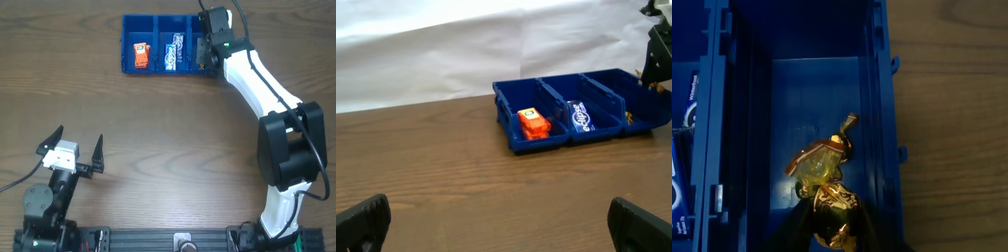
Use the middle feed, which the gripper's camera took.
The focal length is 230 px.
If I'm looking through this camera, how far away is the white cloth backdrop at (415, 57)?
53.7 cm

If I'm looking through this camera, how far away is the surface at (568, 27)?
58.5 cm

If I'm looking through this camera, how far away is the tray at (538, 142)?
38.3 cm

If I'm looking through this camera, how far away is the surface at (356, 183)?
34.6 cm

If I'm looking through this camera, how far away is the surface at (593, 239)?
26.2 cm

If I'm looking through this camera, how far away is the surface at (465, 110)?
55.3 cm

